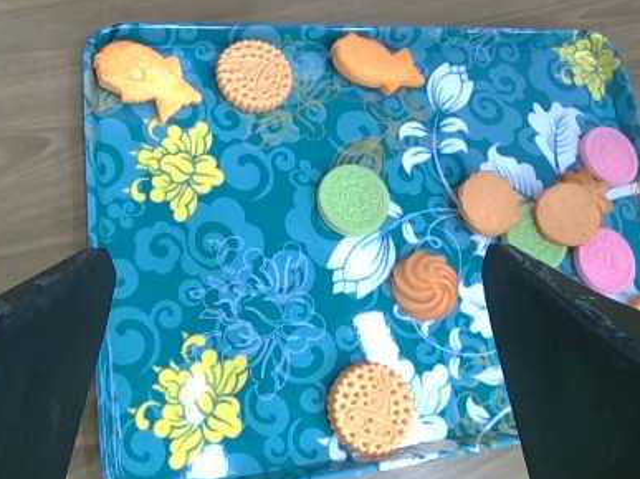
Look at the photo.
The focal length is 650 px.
### The swirl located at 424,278 stays put; if you carried the glossy teal floral tray located at 243,304 there, would you move it right or left across the image?
[A] right
[B] left
[A] right

### Horizontal direction for moving the straddled green cookie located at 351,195 to the glossy teal floral tray located at 243,304? (left/right)
[A] right
[B] left
[B] left

### In the image, is the glossy teal floral tray located at 243,304 down or up with respect to the straddled green cookie?
[A] up
[B] down
[B] down

### Considering only width, is the straddled green cookie narrow enough to pass between fingers opened to 8.8 cm?
[A] No
[B] Yes
[B] Yes

### To get the swirl to the straddled green cookie, which way does it have to go in the frame: down or up?
[A] down
[B] up
[B] up

### With the gripper fingers opening to 9.4 cm, is the swirl too wide to fit between them?
[A] Yes
[B] No
[B] No

